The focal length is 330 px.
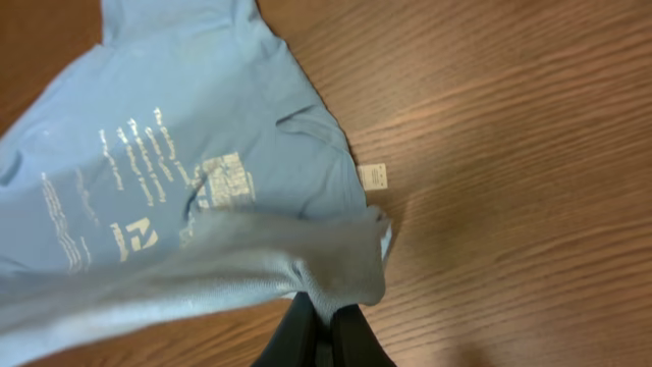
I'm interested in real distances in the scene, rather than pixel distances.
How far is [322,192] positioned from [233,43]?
194 mm

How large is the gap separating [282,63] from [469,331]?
34.1cm

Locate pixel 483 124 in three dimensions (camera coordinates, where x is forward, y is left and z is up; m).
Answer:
(0.313, -0.152, 0.054)

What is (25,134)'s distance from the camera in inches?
18.17

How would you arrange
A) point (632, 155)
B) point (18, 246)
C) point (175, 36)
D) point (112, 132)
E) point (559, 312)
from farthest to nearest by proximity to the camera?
point (18, 246) → point (112, 132) → point (175, 36) → point (559, 312) → point (632, 155)

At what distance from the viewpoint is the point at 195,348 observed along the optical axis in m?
0.422

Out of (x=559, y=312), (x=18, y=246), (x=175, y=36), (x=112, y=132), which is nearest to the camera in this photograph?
(x=559, y=312)

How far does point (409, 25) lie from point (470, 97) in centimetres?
9.1

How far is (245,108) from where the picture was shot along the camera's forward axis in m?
0.373

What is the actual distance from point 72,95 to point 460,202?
50.0 cm

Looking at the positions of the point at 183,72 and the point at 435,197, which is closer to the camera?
the point at 435,197

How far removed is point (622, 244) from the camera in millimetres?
293

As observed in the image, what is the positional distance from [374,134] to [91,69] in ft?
1.230

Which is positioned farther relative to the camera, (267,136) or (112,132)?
(112,132)

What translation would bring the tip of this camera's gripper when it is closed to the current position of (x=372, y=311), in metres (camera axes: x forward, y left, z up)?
(0.264, -0.054, -0.106)

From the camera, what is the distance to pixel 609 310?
0.986 feet

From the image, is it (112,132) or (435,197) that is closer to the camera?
(435,197)

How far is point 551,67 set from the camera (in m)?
0.294

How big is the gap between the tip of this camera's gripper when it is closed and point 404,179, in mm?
258

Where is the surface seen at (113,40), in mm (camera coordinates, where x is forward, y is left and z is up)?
(410, 262, 178)

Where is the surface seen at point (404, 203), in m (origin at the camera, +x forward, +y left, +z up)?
(0.338, -0.084, -0.022)

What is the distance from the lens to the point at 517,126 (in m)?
0.306

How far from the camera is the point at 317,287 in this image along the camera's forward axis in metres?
0.084

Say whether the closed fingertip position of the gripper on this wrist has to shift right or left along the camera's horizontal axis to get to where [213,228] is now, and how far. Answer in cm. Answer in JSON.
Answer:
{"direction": "left", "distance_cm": 13.0}

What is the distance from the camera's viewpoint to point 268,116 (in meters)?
0.367

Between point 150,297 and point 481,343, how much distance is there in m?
0.378

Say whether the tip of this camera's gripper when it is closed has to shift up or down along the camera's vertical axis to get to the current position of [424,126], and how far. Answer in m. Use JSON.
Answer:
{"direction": "up", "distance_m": 0.089}
